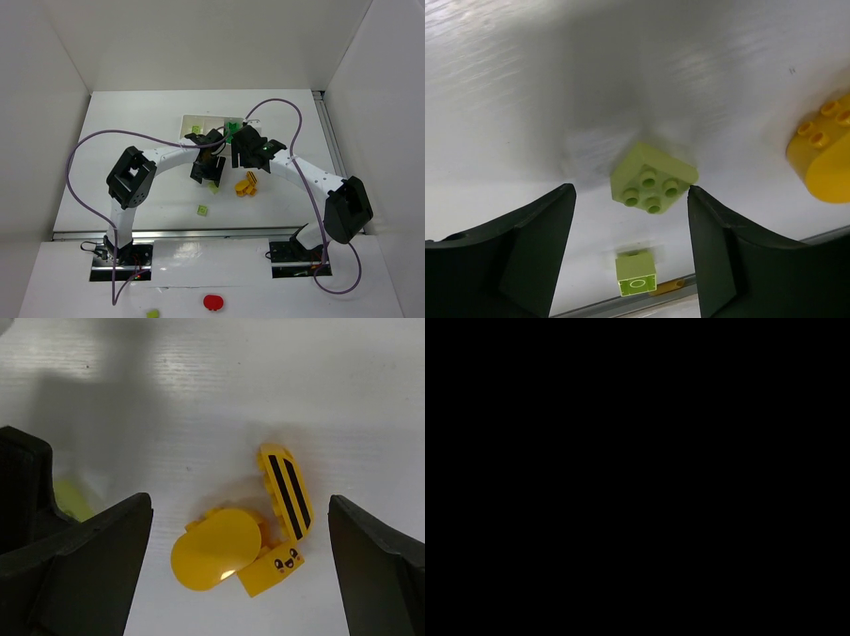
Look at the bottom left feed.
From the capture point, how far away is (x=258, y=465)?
0.255 metres

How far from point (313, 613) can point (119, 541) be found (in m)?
0.211

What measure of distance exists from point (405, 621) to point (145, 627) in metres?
0.257

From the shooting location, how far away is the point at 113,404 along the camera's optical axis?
25.4cm

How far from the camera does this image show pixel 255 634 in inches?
11.47

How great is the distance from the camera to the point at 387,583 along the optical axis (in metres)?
0.082

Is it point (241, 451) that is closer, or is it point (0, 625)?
point (0, 625)

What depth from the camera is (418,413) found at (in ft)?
0.771

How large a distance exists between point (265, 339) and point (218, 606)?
198mm

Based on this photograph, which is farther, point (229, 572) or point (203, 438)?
point (203, 438)

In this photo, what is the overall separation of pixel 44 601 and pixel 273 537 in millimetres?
201

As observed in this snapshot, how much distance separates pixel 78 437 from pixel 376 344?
21.0cm

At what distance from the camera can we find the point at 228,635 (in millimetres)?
294

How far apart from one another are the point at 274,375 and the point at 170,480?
102 millimetres

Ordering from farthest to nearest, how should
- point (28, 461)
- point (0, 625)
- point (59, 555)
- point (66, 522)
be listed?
1. point (66, 522)
2. point (28, 461)
3. point (59, 555)
4. point (0, 625)

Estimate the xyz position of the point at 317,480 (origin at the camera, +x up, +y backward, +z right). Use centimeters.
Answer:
(-0.3, -25.4, 7.4)

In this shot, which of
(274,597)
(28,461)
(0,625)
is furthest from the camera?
(274,597)

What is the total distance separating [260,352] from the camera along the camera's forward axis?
0.235m

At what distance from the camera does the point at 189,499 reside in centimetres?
26.7

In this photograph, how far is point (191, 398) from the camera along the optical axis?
248mm

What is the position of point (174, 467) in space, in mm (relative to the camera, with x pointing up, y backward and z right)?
(7, -262, -26)

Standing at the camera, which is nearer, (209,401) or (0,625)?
(0,625)

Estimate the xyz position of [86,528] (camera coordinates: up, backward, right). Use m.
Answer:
(-0.014, -0.109, -0.035)
